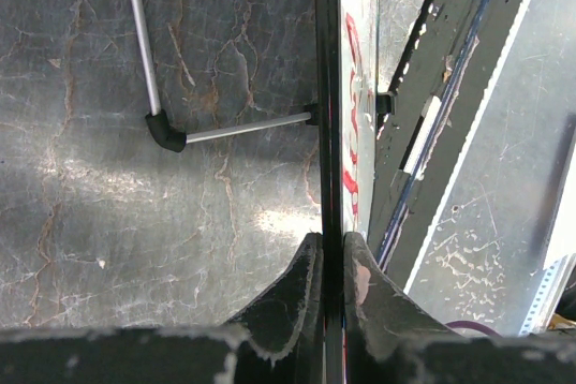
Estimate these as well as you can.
**How far is the thin metal rod near (137, 14) from my fingertips? A rough figure will do. Tell me briefly.**
Approximately 16 centimetres.

